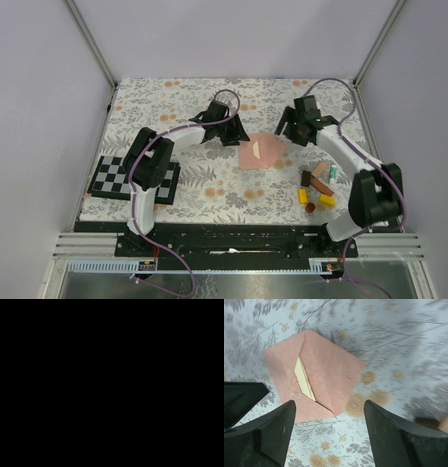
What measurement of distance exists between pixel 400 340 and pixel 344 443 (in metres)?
0.211

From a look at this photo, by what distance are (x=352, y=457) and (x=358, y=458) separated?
0.012 meters

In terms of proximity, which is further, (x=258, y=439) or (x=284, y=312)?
(x=284, y=312)

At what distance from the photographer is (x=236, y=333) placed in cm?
30.9

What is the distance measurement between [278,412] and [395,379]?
0.190 m

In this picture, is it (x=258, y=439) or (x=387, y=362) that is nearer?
(x=258, y=439)

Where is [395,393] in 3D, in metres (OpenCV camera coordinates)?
(0.094, 0.017, 0.243)

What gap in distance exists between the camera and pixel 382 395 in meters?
0.251

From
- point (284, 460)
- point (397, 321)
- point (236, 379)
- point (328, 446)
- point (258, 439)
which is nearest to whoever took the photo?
point (258, 439)

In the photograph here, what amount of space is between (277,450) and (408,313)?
0.740 ft

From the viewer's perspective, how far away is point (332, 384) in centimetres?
26.5

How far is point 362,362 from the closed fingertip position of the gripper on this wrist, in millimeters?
101

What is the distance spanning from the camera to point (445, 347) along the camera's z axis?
0.207 meters

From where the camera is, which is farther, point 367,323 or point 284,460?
point 367,323

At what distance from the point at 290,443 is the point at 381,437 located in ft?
0.977

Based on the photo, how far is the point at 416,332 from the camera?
213mm

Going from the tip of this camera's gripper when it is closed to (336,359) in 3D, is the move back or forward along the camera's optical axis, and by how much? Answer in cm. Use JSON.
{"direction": "forward", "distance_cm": 9.7}

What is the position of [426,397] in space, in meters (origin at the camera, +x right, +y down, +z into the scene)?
(0.136, 0.021, 0.231)

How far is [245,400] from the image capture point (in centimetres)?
21.6

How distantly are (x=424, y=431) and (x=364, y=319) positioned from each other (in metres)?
0.194

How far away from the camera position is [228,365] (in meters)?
0.341

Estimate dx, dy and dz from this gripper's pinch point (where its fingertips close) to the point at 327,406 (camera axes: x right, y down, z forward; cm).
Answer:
(-0.9, 2.4, 13.4)

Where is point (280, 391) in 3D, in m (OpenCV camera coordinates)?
(-0.117, 0.018, 0.313)

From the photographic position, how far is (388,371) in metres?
0.238

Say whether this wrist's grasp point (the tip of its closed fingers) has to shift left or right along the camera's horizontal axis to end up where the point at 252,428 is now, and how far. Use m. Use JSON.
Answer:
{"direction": "left", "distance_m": 0.038}

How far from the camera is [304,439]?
0.330 meters

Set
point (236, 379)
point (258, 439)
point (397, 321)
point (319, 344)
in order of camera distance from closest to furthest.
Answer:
point (258, 439) → point (397, 321) → point (319, 344) → point (236, 379)
